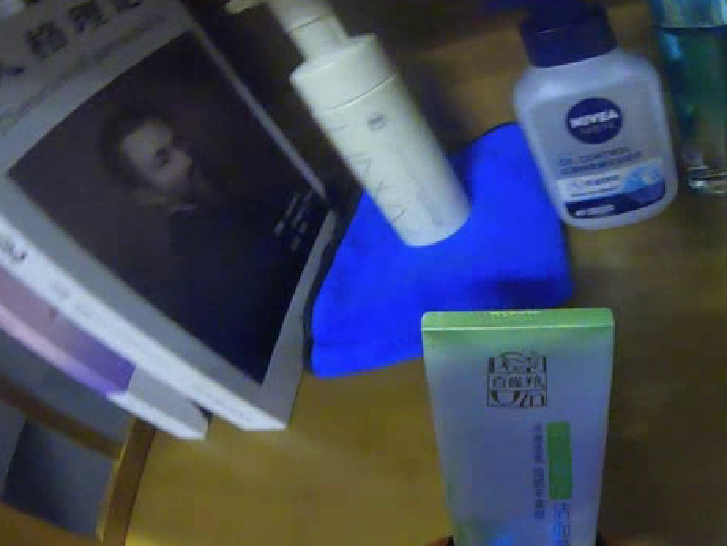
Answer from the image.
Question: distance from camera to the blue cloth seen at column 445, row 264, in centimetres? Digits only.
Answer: 25.6

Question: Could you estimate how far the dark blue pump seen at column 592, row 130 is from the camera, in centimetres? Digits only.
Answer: 18.8

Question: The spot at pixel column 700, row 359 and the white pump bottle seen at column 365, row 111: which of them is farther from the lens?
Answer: white pump bottle seen at column 365, row 111

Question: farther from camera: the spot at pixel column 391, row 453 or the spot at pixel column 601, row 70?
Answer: spot at pixel column 391, row 453

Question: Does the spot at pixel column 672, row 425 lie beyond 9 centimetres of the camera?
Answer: yes

